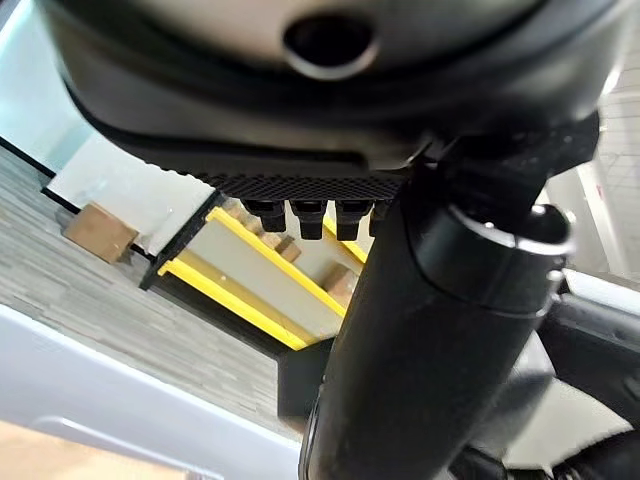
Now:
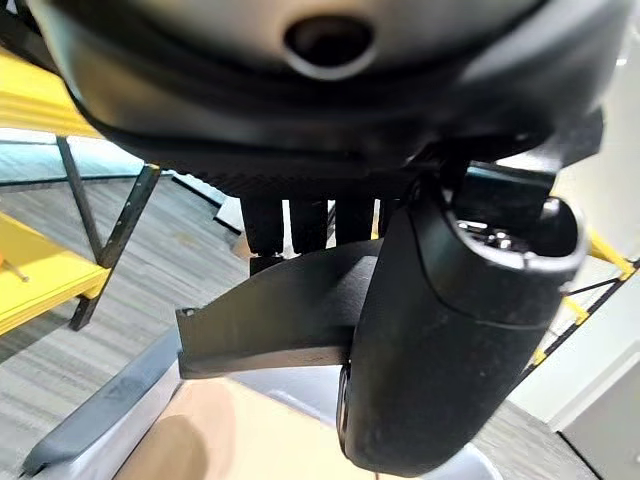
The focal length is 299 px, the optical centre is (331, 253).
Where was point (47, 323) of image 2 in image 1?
out of view
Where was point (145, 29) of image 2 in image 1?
on the gripper
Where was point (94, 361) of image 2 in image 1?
out of view
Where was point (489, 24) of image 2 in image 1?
on the gripper
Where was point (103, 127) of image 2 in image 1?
on the gripper
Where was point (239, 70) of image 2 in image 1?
on the gripper
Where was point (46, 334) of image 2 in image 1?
out of view
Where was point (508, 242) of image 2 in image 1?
moved
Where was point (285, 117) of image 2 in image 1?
on the gripper
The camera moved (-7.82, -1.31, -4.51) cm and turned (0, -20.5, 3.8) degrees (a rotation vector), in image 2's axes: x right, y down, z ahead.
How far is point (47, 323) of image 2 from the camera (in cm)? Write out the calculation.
In image 1: out of view, so can't triangulate
Estimated depth: about 74.6 cm
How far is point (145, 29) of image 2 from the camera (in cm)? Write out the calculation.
In image 1: it moves with the camera, so can't triangulate
Estimated depth: about 4.8 cm
